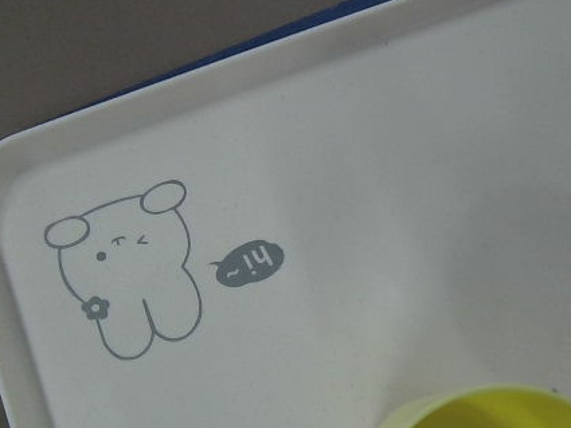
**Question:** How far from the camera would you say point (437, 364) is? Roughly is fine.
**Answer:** Roughly 243 mm.

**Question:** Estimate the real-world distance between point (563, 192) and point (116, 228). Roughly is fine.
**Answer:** Roughly 183 mm.

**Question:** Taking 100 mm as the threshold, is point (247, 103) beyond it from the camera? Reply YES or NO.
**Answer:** YES.

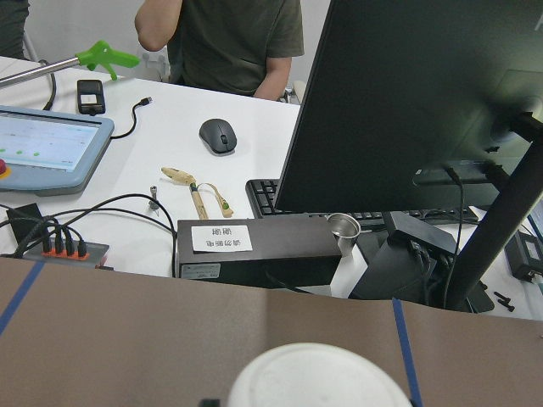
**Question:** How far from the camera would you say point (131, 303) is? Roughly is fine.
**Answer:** Roughly 404 mm.

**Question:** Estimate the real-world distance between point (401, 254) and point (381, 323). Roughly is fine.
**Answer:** Roughly 206 mm.

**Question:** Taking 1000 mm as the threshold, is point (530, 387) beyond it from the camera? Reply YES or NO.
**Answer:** NO.

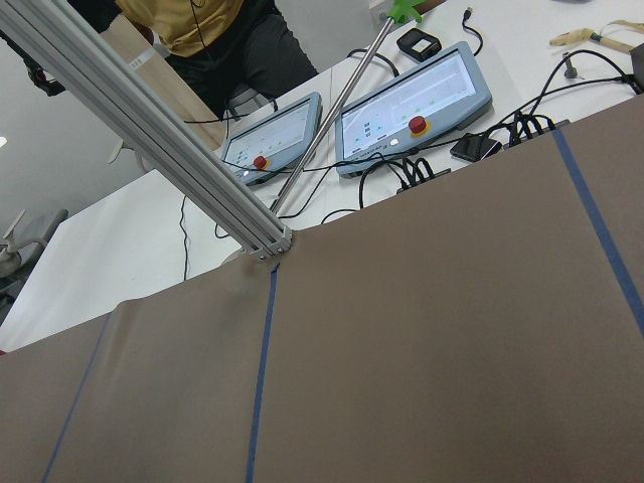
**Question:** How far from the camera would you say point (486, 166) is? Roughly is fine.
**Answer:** Roughly 566 mm.

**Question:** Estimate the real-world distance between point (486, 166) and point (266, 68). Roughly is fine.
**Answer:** Roughly 1045 mm.

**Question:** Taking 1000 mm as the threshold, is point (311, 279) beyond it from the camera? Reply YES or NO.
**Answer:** NO.

